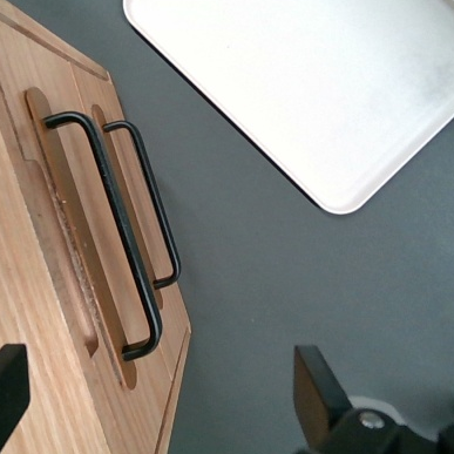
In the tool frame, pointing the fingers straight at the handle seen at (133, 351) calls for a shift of 2.4 cm left and 6.4 cm down.
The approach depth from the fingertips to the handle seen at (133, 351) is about 13.4 cm.
